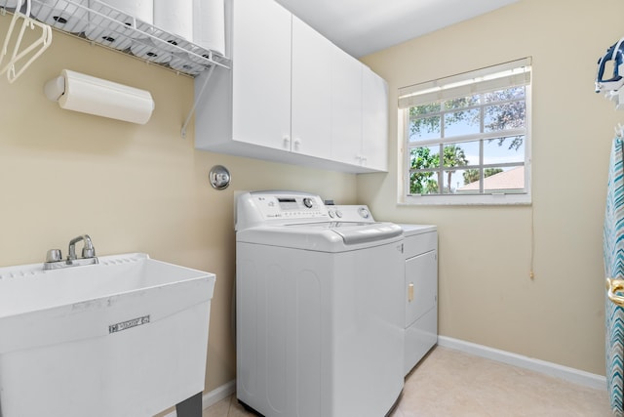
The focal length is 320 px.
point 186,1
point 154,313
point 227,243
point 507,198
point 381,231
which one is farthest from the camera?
point 507,198

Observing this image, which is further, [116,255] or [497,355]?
[497,355]

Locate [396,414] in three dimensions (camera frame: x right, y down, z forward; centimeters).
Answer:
(45, 111, 171)

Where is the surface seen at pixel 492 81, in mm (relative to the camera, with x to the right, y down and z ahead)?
(1310, -918, 2303)

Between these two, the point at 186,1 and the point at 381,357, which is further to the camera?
the point at 381,357

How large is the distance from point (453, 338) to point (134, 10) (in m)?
2.78

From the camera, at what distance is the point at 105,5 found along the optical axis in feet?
3.47

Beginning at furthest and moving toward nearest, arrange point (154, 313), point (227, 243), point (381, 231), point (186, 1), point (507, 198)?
point (507, 198), point (227, 243), point (381, 231), point (186, 1), point (154, 313)

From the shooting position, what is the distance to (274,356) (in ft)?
5.10

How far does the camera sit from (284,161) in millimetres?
2168

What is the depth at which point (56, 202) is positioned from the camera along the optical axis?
4.16ft

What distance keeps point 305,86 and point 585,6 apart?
5.95 feet

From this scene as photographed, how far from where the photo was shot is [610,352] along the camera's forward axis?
5.38 ft

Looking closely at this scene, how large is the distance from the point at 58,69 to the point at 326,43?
1.42m

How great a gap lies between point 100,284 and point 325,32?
2.28 metres

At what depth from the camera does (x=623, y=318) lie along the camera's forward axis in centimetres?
151

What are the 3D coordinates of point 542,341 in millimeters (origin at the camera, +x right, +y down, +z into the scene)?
(1542, 887, 2127)

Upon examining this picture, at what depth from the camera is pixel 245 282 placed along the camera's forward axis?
1.71 meters

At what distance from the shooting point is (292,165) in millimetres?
2307

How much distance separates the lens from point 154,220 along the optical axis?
156 centimetres

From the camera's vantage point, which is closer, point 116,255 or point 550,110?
point 116,255

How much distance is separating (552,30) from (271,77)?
6.20 feet

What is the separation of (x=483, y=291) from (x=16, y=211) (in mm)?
2708
